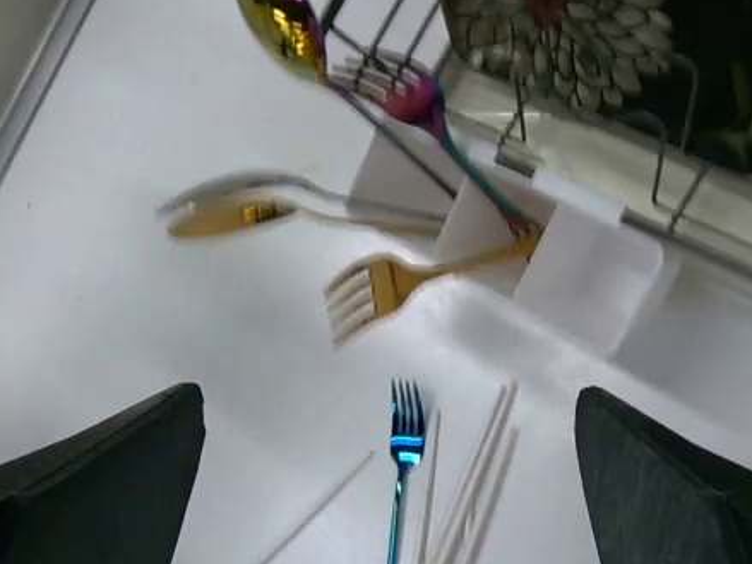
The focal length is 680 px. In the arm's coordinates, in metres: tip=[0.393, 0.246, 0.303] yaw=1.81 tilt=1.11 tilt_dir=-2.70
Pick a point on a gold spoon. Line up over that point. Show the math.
Gold spoon: at (278, 7)
Going straight down, the gripper lands at: (578, 433)
Offset right in the picture ≈ -0.078 m
Offset up in the picture ≈ 0.162 m
Picture right, in the arm's axes = (cos(yaw), sin(yaw)) = (cos(1.81), sin(1.81)) = (-0.237, 0.972)
Picture up, in the arm's axes = (-sin(yaw), cos(yaw)) = (-0.972, -0.237)
Move = offset right * picture right + offset up * picture up = -0.078 * (-0.237, 0.972) + 0.162 * (-0.972, -0.237) = (-0.139, -0.114) m
Goal = tip + move = (0.393, 0.246) + (-0.139, -0.114) = (0.254, 0.132) m
Length of the move = sqrt((-0.139)^2 + (-0.114)^2) = 0.180 m
Lined up before moving (within 0.02 m)? 0.180 >= 0.02, so no
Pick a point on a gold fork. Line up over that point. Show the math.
Gold fork: at (398, 285)
Going straight down, the gripper lands at: (578, 433)
Offset right in the picture ≈ -0.042 m
Offset up in the picture ≈ 0.055 m
Picture right, in the arm's axes = (cos(yaw), sin(yaw)) = (cos(1.81), sin(1.81)) = (-0.237, 0.972)
Picture up, in the arm's axes = (-sin(yaw), cos(yaw)) = (-0.972, -0.237)
Move = offset right * picture right + offset up * picture up = -0.042 * (-0.237, 0.972) + 0.055 * (-0.972, -0.237) = (-0.044, -0.054) m
Goal = tip + move = (0.393, 0.246) + (-0.044, -0.054) = (0.349, 0.192) m
Length of the move = sqrt((-0.044)^2 + (-0.054)^2) = 0.070 m
Lined up before moving (within 0.02 m)? 0.070 >= 0.02, so no
